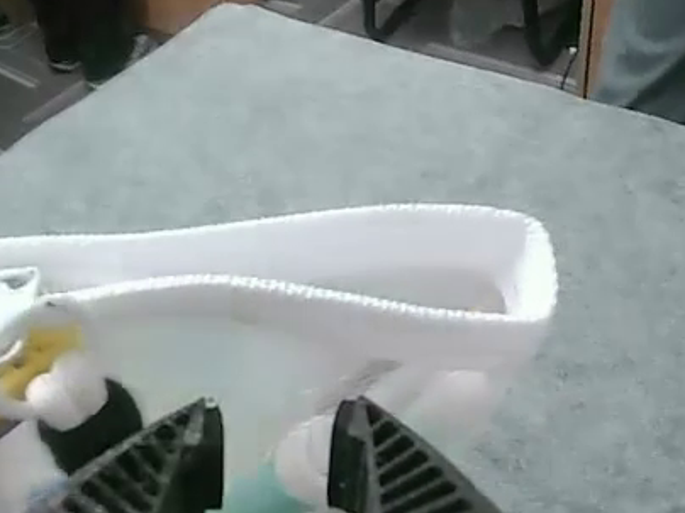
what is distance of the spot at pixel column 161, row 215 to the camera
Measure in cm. 58.4 centimeters
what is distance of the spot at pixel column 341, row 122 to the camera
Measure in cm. 62.1 centimeters
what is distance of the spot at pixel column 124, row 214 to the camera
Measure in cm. 59.4 centimeters
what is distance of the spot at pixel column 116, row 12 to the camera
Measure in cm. 202.8 centimeters
